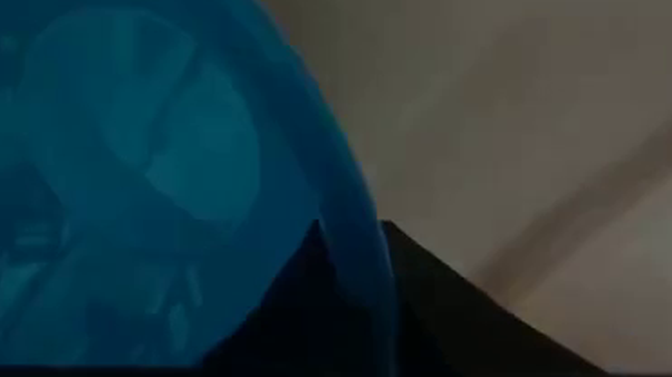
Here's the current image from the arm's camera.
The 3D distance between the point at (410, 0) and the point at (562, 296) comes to 8 cm.
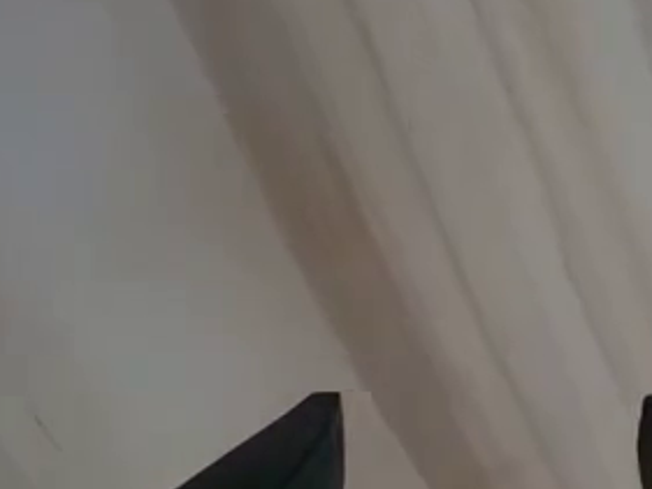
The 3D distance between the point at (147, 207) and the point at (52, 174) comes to 3 cm.
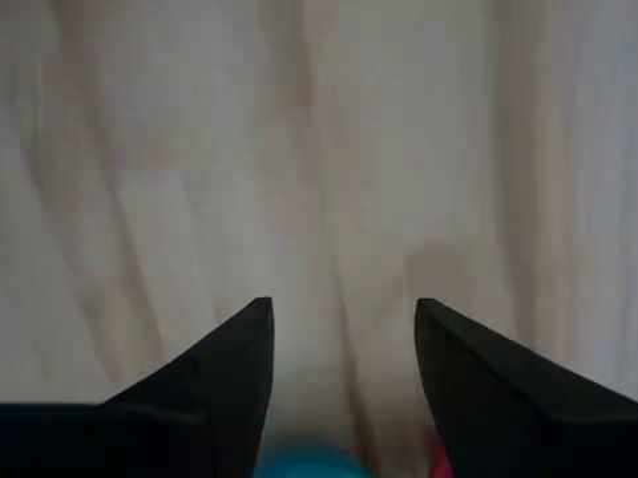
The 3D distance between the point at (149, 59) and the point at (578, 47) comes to 26 cm.
